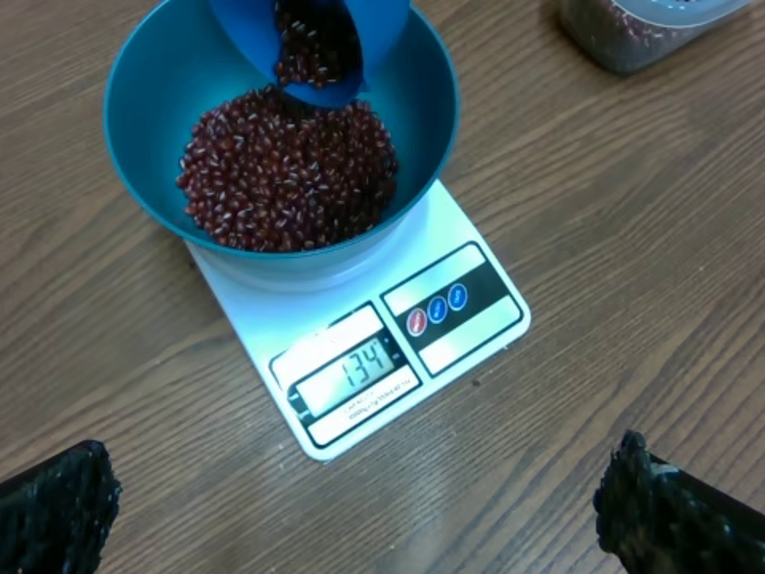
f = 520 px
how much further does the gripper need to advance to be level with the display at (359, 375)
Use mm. 167
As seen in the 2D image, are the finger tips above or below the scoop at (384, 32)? Below
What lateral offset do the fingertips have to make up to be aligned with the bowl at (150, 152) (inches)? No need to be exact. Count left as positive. 4
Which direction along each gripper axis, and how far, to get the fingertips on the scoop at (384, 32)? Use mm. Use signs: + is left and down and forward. (-7, -74, 194)
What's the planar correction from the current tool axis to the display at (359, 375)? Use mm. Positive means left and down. (5, 98)
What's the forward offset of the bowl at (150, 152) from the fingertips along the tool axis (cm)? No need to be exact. 20
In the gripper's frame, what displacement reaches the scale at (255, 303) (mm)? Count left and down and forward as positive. (64, 66, 191)
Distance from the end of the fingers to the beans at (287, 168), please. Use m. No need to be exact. 0.21
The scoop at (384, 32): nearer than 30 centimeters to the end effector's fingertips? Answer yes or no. Yes
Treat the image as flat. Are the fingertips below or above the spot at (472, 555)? Above
